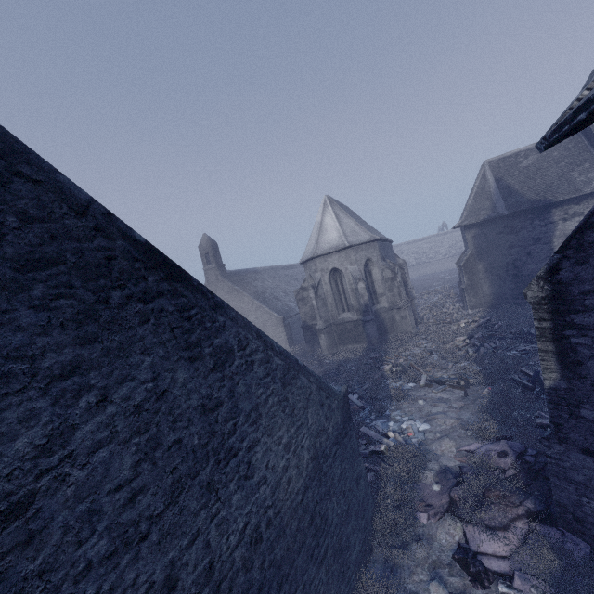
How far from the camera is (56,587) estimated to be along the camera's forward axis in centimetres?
206

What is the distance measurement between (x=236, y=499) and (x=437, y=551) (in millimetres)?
5193

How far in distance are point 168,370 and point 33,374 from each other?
3.73ft

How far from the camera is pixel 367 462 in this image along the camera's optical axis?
354 inches

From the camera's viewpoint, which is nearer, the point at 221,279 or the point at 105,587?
the point at 105,587

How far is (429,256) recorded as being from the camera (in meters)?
71.6

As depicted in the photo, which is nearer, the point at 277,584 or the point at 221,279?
the point at 277,584

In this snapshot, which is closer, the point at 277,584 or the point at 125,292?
the point at 125,292

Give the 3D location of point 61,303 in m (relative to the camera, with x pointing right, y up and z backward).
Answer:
(-1.92, -0.06, -2.43)

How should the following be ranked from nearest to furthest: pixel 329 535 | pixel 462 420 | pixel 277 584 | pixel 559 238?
pixel 277 584 < pixel 329 535 < pixel 462 420 < pixel 559 238

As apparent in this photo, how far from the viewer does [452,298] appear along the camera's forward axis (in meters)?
32.1

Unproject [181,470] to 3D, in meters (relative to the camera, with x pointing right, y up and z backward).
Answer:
(-1.19, -1.78, -3.05)

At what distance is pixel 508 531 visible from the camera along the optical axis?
5.80 meters

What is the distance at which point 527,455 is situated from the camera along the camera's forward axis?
7.29 m

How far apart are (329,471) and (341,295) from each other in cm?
1733

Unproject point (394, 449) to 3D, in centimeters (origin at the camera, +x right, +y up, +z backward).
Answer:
(299, -466, -906)

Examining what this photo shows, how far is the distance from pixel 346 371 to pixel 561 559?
42.8 feet

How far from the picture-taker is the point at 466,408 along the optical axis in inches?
429

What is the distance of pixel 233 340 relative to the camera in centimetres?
410

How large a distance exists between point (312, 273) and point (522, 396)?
15.4 metres

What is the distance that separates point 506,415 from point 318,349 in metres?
16.2

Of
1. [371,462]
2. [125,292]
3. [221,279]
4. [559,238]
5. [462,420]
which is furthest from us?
[221,279]

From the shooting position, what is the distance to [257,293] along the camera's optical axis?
102 ft
